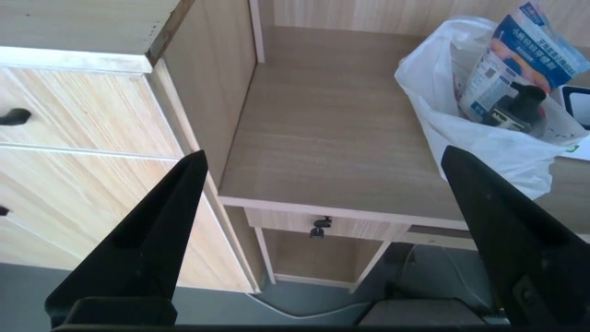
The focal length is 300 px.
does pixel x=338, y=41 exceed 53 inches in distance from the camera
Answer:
No.
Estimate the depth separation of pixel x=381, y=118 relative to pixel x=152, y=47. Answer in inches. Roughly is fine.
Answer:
12 inches.
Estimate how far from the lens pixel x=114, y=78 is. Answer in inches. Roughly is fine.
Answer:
11 inches.
